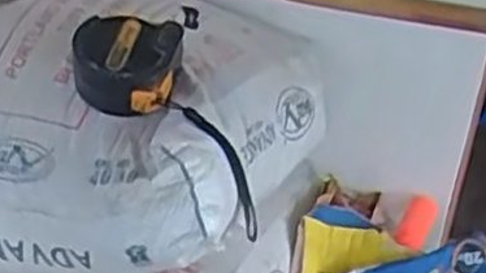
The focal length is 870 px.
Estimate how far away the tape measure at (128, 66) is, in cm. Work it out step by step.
Edge pixels: (71, 60), (181, 59)
Physical size ~ 8.3 cm
Size in the image = sqrt((181 - 71)**2 + (60 - 59)**2) = 110 px
Depth = focal length * physical size / size in the image = 870 * 8.3 / 110 = 65.6 cm
